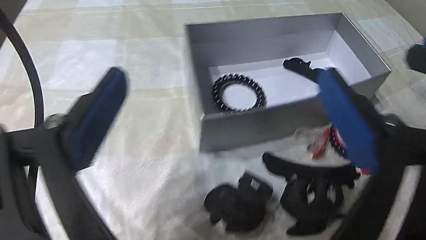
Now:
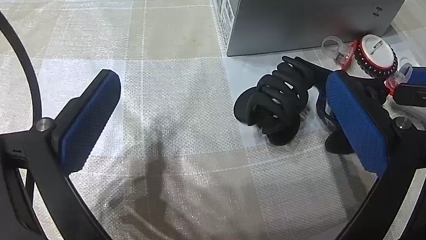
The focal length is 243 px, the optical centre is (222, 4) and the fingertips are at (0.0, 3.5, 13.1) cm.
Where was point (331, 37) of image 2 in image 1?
[304, 127]
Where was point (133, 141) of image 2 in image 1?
[119, 227]
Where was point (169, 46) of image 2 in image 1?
[145, 143]
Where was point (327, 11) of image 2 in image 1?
[299, 108]
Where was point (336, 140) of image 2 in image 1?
[298, 226]
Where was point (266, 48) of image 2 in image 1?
[237, 143]
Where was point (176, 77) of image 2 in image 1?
[151, 175]
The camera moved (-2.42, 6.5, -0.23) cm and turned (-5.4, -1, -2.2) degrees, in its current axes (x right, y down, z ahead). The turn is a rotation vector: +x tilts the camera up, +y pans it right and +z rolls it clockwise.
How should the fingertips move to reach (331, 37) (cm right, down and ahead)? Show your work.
Same point in image 1: (304, 127)
Lens distortion: too large to triangulate
Estimated depth ~ 19.5 cm
Right of the camera ~ 9.5 cm
Down from the camera ~ 2.9 cm
Offset = (right, down, depth) - fingertips = (9.5, 2.9, 19.5) - (0.0, 3.5, 13.1) = (9.5, -0.6, 6.4) cm
Between the fingers? no
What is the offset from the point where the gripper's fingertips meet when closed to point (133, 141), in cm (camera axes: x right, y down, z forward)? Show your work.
Same point in image 1: (119, 227)
Lens distortion: too large to triangulate
Estimated depth ~ 12.4 cm
Right of the camera ~ -5.5 cm
Down from the camera ~ 8.4 cm
Offset = (right, down, depth) - fingertips = (-5.5, 8.4, 12.4) - (0.0, 3.5, 13.1) = (-5.5, 4.9, -0.7) cm
Between the fingers? no
